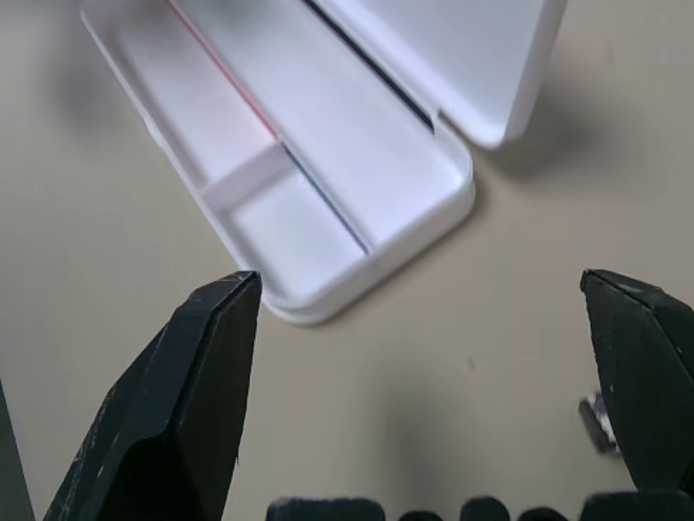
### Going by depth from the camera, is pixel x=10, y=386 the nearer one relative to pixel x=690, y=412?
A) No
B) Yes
A) No

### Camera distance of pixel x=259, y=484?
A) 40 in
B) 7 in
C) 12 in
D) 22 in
B) 7 in

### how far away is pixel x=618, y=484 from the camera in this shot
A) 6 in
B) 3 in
A) 6 in

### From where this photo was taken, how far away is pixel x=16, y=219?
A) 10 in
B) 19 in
A) 10 in

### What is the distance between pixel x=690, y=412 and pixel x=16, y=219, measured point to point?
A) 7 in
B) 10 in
B) 10 in

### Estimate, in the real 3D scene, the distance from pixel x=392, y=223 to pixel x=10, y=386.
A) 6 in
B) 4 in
A) 6 in

